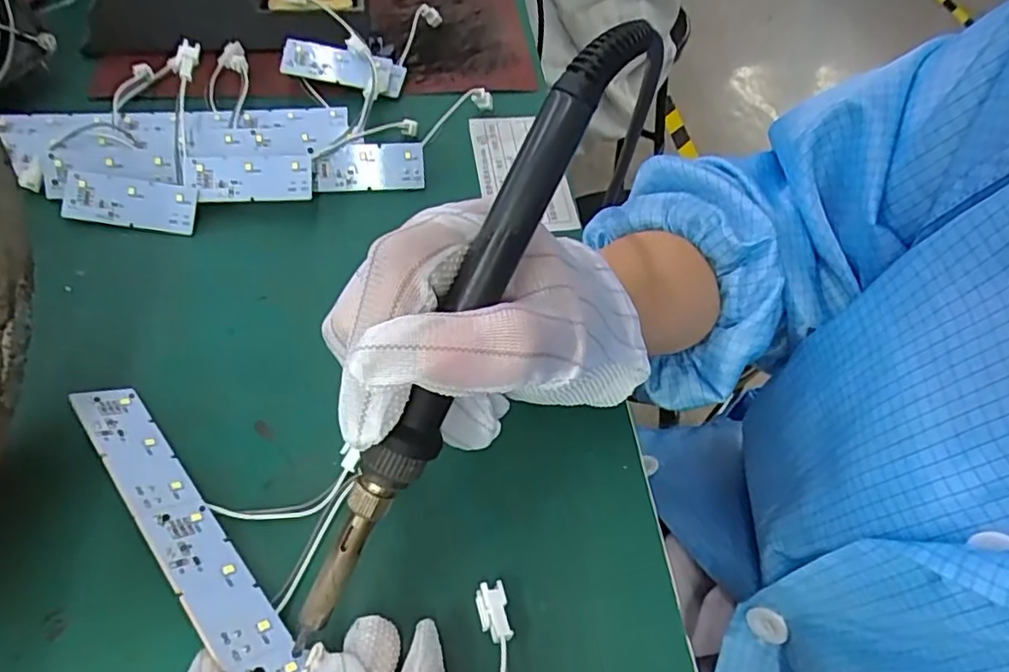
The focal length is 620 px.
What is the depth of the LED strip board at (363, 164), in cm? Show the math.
Opposite edges: (314, 168), (424, 166)
Real size across the view ≈ 6.0 cm
Size in pixels = √((424 - 314)² + (168 - 166)²) = 110 px
Distance = focal length · real size / size in pixels = 620 · 6.0 / 110 = 33.8 cm
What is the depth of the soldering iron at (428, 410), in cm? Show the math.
Opposite edges: (626, 23), (300, 654)
Real size across the view ≈ 20.1 cm
Size in pixels = √((626 - 300)² + (654 - 23)²) = 710 px
Distance = focal length · real size / size in pixels = 620 · 20.1 / 710 = 17.6 cm
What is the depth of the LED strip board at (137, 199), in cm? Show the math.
Opposite edges: (63, 192), (196, 212)
Real size across the view ≈ 6.8 cm
Size in pixels = √((196 - 63)² + (212 - 192)²) = 134 px
Distance = focal length · real size / size in pixels = 620 · 6.8 / 134 = 31.5 cm
